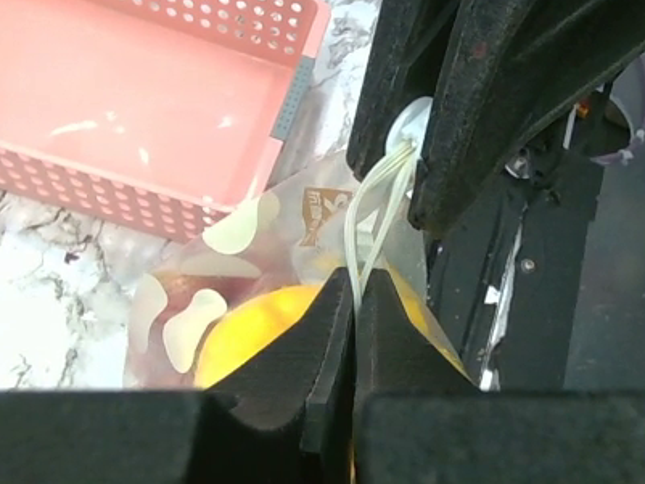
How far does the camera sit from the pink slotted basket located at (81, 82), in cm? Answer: Depth: 52.2 centimetres.
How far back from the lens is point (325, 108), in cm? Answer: I'd say 54.9 centimetres.
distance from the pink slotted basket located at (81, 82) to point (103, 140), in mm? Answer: Roughly 59 millimetres.
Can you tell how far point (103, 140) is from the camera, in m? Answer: Maybe 0.503 metres.
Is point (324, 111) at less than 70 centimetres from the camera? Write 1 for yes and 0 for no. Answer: 1
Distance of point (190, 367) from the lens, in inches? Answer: 7.6 inches, roughly.
